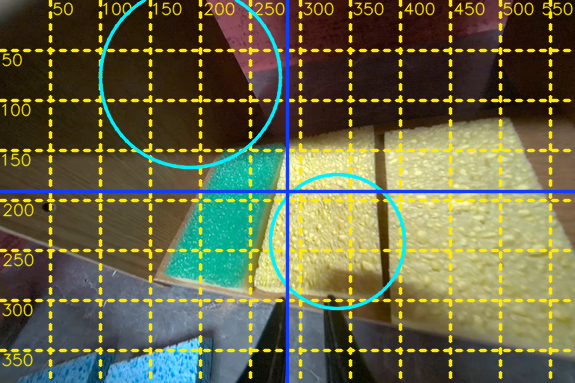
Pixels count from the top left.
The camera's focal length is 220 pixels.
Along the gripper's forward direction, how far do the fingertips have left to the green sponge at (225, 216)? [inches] 3.1 inches
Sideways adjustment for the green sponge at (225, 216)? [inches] left: 2.2 inches
